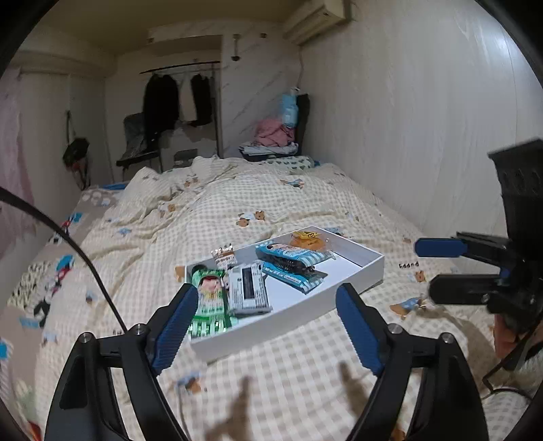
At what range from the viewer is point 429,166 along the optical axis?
594mm

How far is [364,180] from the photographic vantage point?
1012 millimetres

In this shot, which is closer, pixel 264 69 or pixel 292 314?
pixel 292 314

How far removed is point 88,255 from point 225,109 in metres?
1.841

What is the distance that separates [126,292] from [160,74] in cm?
240.7

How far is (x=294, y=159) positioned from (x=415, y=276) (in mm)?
1167

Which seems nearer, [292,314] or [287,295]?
[292,314]

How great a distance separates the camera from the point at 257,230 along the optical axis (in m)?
0.493

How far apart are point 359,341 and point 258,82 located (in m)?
2.208

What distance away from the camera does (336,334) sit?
0.214 metres

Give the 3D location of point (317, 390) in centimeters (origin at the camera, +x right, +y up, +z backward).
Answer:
(4.7, -14.5, -14.6)

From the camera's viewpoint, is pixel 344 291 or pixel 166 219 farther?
pixel 166 219

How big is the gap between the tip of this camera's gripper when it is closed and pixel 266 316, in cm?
9.3

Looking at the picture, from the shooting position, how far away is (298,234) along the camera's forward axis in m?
0.397

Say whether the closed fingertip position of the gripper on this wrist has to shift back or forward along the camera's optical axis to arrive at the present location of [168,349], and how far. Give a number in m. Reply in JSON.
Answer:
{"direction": "back", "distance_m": 0.062}

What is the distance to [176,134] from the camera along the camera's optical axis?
7.143 feet

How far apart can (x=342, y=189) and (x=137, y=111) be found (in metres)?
2.506

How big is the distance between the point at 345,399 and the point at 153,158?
253.0cm

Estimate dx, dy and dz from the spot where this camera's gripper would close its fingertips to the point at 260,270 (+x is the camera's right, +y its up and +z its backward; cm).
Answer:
(-0.8, -2.5, -18.6)

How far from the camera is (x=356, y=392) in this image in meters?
0.136

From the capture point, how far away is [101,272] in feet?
1.310

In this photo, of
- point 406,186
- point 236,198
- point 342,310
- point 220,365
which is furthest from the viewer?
point 406,186

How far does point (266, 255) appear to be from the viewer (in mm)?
370

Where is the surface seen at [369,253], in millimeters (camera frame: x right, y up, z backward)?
(158, -33, -288)

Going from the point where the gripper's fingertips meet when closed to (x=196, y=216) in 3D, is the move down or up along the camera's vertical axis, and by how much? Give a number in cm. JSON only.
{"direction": "up", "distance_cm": 7.3}

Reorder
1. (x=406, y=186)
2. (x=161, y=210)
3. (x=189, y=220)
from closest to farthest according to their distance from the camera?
(x=189, y=220) → (x=161, y=210) → (x=406, y=186)

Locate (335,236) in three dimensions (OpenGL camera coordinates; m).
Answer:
(0.125, -0.009, -0.359)
